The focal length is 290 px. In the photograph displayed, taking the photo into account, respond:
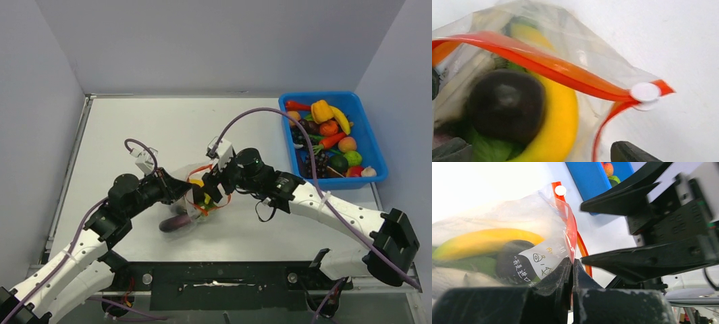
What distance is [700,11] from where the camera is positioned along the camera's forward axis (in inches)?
15.63

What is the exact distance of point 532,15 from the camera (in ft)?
1.237

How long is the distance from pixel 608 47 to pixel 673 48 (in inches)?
3.19

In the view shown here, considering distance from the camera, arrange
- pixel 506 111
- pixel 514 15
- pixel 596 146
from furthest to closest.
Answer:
pixel 514 15 → pixel 596 146 → pixel 506 111

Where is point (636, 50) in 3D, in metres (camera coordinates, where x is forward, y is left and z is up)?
(0.373, -0.075, 0.037)

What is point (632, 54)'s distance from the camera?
37.0 centimetres

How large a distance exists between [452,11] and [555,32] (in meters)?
0.139

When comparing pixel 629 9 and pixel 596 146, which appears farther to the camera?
pixel 629 9

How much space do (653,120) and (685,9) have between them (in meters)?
0.155

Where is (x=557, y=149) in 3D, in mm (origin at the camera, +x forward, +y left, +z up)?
(230, 15, -56)

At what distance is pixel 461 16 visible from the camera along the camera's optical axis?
371 millimetres

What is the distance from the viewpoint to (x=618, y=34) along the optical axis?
37.8 cm

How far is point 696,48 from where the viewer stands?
37.9 cm

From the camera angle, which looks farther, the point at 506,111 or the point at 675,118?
the point at 675,118

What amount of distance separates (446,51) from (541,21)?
251 millimetres

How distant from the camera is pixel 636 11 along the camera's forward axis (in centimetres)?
39.0

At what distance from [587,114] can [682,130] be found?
0.366ft

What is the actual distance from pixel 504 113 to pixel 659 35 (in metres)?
0.244

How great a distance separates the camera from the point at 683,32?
385 millimetres

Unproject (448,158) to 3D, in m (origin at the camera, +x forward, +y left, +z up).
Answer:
(0.108, 0.051, -0.031)

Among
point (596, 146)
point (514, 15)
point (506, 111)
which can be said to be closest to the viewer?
point (506, 111)

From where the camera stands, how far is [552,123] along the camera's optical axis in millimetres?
236

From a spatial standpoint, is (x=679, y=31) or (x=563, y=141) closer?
(x=563, y=141)
